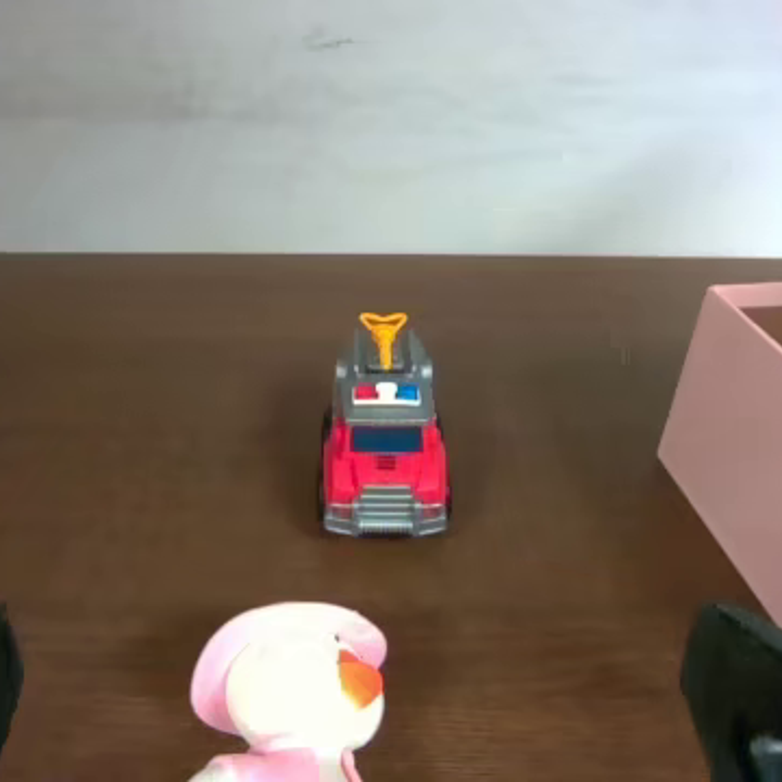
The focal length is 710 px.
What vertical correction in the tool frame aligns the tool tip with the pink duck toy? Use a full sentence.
Looking through the wrist camera, the vertical separation between the gripper's forward line and the pink duck toy is 11.3cm down.
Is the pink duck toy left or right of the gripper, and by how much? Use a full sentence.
Laterally, the pink duck toy lies away from the gripper tips by 2.1cm left.
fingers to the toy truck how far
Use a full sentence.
The straight-line distance between the gripper tips and the toy truck is 22.9cm.
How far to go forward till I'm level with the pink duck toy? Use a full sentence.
The approach depth from the fingertips to the pink duck toy is about 9.4cm.
